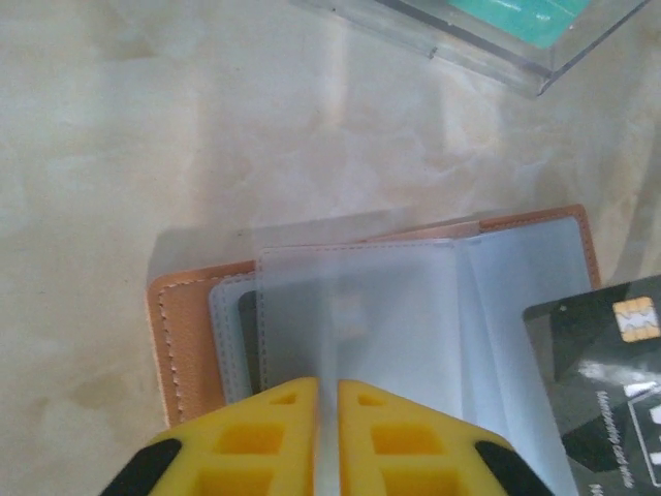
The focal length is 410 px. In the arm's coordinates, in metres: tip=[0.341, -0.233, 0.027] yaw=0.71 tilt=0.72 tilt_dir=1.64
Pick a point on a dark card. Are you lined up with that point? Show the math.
Dark card: at (599, 393)
Where the gripper would land if lowered vertically: (314, 393)
Error right in the picture: about 0.076 m
Error up in the picture: about -0.002 m
Picture right, in the arm's axes = (cos(yaw), sin(yaw)) = (cos(0.71), sin(0.71)) = (0.758, 0.652)
Picture up, in the arm's axes = (-sin(yaw), cos(yaw)) = (-0.652, 0.758)
Move = error right * picture right + error up * picture up = 0.076 * (0.758, 0.652) + (-0.002) * (-0.652, 0.758) = (0.059, 0.048) m
New position = tip + move = (0.341, -0.233) + (0.059, 0.048) = (0.400, -0.185) m
Distance to move = sqrt(0.059^2 + 0.048^2) = 0.076 m
Lined up (within 0.02 m)? 0.076 >= 0.02, so no
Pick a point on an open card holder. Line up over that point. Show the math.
Open card holder: at (181, 341)
Where the gripper would land if lowered vertically: (314, 393)
Error right in the picture: about -0.031 m
Error up in the picture: about 0.013 m
Picture right, in the arm's axes = (cos(yaw), sin(yaw)) = (cos(0.71), sin(0.71)) = (0.758, 0.652)
Picture up, in the arm's axes = (-sin(yaw), cos(yaw)) = (-0.652, 0.758)
Move = error right * picture right + error up * picture up = -0.031 * (0.758, 0.652) + 0.013 * (-0.652, 0.758) = (-0.032, -0.010) m
New position = tip + move = (0.341, -0.233) + (-0.032, -0.010) = (0.309, -0.243) m
Distance to move = sqrt((-0.032)^2 + (-0.010)^2) = 0.034 m
Lined up already (within 0.02 m)? 0.034 >= 0.02, so no
